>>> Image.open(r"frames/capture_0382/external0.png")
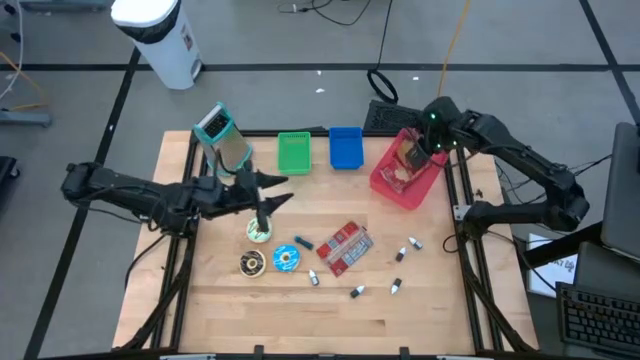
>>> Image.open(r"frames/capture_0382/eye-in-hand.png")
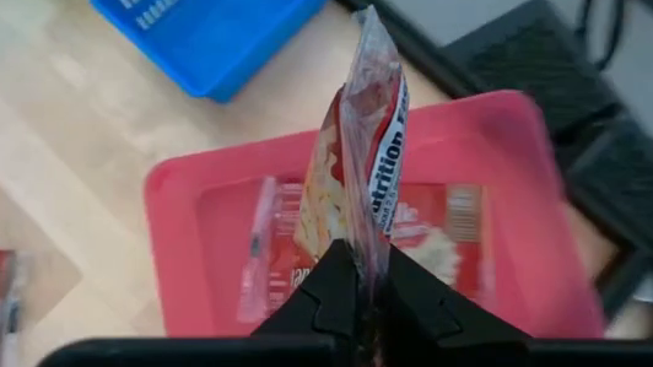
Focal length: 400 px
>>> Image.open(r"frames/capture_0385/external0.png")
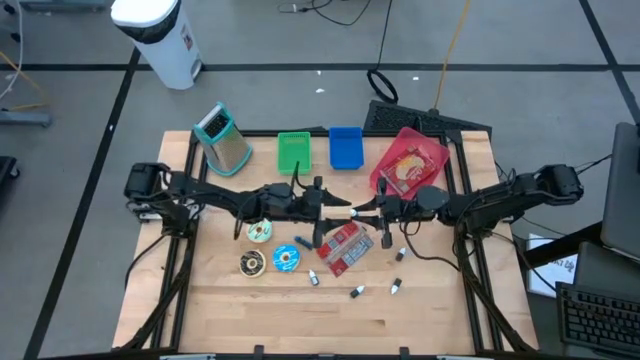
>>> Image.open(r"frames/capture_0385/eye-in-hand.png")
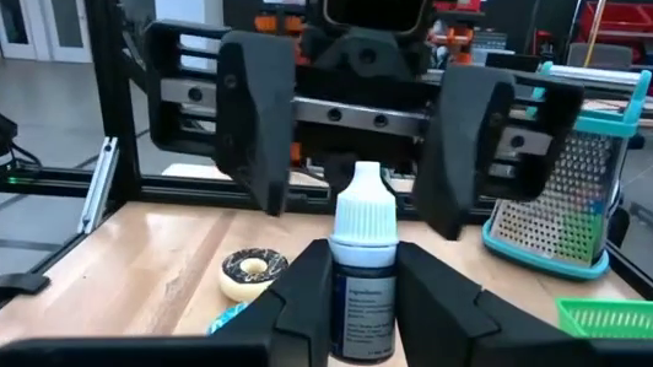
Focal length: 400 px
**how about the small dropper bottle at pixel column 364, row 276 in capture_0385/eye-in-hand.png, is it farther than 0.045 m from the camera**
Yes

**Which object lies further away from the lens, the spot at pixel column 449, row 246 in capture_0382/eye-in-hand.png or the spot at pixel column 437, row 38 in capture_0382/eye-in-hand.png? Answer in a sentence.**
The spot at pixel column 437, row 38 in capture_0382/eye-in-hand.png, it's more distant.

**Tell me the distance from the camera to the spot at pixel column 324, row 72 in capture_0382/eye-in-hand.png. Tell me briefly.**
Close to 0.334 m.

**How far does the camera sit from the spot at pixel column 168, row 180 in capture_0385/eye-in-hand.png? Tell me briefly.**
About 0.688 m.

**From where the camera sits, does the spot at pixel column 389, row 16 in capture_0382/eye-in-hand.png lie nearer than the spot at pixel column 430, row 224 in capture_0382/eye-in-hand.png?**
No

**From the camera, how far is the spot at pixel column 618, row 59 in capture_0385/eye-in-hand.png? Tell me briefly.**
Depth: 2.806 m.

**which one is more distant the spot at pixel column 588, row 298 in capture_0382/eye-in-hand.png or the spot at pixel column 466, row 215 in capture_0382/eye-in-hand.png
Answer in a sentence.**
The spot at pixel column 466, row 215 in capture_0382/eye-in-hand.png is deeper.

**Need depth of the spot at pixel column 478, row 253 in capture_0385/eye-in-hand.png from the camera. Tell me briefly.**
0.555 m from the camera.

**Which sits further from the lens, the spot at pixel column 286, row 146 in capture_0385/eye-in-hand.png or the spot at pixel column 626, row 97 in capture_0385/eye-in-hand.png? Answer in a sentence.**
The spot at pixel column 626, row 97 in capture_0385/eye-in-hand.png is the more distant one.

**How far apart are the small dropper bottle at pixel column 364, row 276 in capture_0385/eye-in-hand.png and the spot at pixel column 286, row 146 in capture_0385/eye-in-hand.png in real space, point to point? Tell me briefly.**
Somewhere around 0.048 m.

